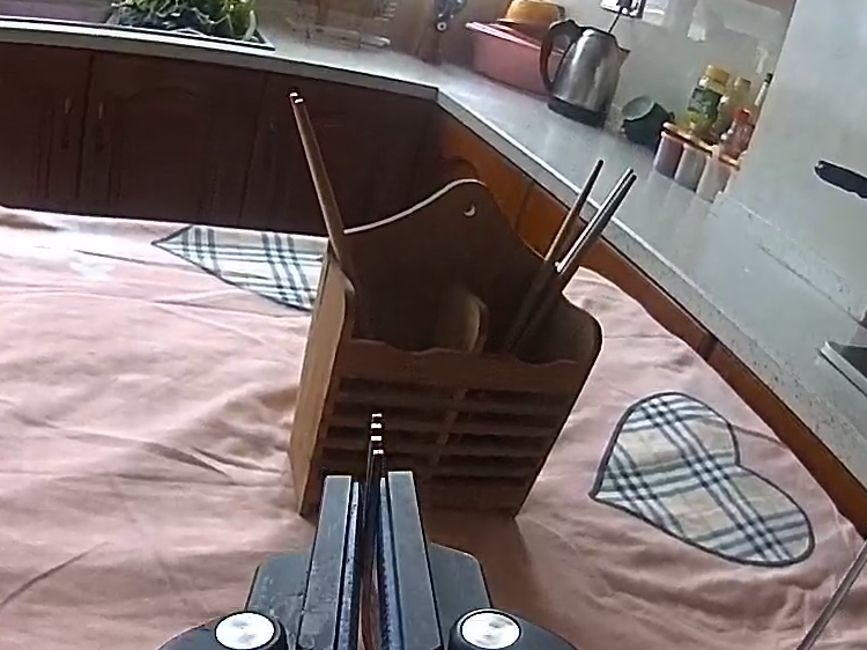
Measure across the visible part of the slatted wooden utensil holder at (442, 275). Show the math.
Physical size ≈ 18.3 cm
Opposite edges: (445, 186), (445, 507)
Size in pixels = 507 − 186 = 321 px
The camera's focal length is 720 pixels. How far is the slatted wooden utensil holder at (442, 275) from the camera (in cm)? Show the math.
Depth = focal length × physical size ÷ size in pixels = 720 × 18.3 ÷ 321 = 41.0 cm
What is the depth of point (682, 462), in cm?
50.5
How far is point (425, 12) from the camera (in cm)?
172.8
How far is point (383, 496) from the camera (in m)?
0.11
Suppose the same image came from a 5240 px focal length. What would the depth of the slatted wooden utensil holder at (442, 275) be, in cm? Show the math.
Depth = focal length × physical size ÷ size in pixels = 5240 × 18.3 ÷ 321 = 298.7 cm
